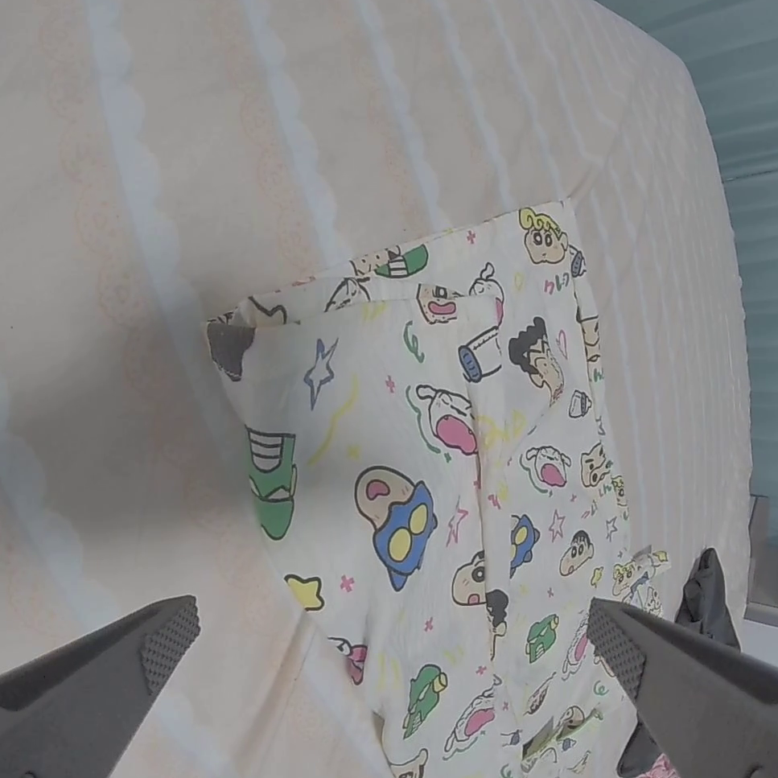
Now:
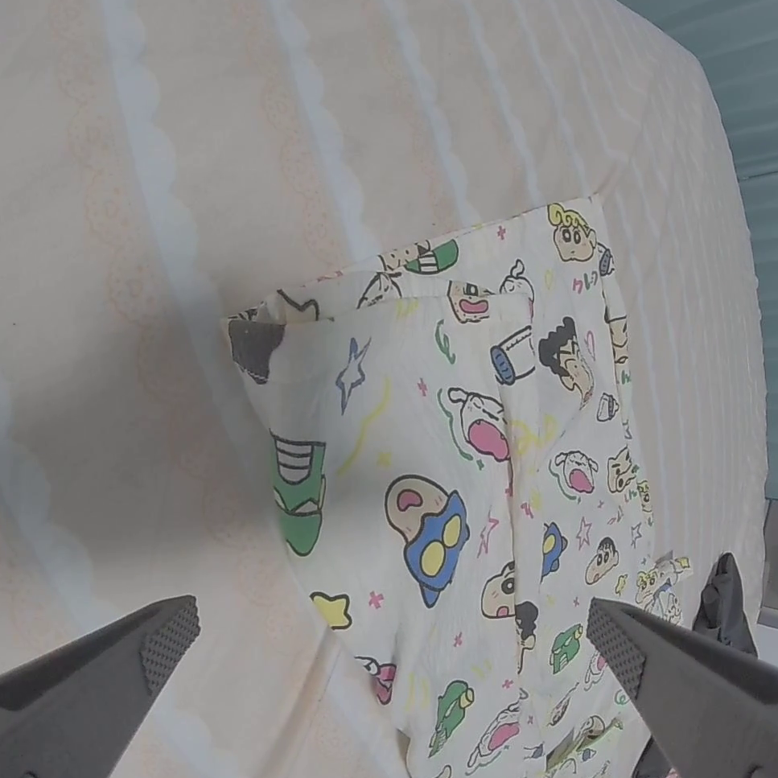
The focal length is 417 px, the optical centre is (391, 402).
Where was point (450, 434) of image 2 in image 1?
[418, 428]
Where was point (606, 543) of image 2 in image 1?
[580, 536]
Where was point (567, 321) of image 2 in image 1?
[538, 321]
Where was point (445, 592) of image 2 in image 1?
[413, 577]
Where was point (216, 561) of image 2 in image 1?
[197, 546]
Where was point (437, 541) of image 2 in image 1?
[404, 528]
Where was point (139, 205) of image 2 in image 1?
[126, 217]
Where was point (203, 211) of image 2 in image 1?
[184, 222]
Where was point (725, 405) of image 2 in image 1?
[705, 402]
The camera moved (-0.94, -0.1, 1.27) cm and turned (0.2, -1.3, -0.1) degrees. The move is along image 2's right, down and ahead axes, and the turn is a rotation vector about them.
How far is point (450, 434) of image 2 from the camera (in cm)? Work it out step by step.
In image 1: (418, 428)
Lens distortion: small
With the camera's turn undone = (418, 428) rotated by (-0.2, 1.3, 0.1) degrees = (427, 430)
Disparity in x = 427 - 450 = -23 px
Pixels from centre = 427 - 391 = 36 px
Depth = (focal length * move right - pixels from centre * move ahead) / disparity = (417 * (-0.94) - 36 * 1.27) / (-23) = (-391.98 - 45.72) / (-23) = -437.7 / (-23) = 19.0 cm
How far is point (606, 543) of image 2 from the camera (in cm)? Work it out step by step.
In image 1: (580, 536)
Lens distortion: too large to triangulate
Depth by eye ~ 32.1 cm
